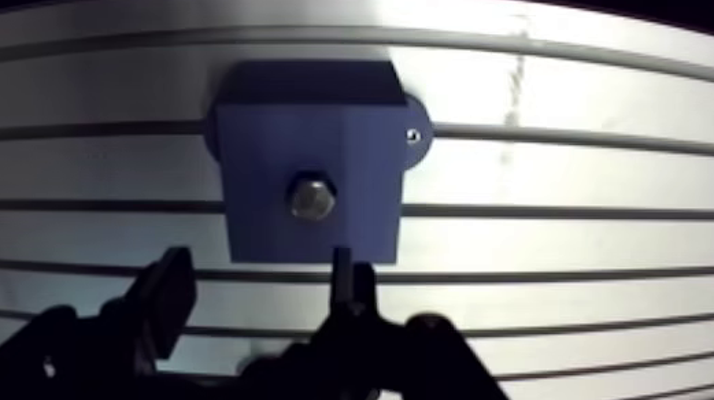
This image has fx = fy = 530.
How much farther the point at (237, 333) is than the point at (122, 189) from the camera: 6 cm.
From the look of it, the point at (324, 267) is 32 cm from the camera.
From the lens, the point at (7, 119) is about 26 cm away.
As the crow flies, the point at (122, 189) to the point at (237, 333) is 13 cm.
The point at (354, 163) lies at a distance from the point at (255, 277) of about 15 cm.
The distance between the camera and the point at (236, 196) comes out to 21 cm.
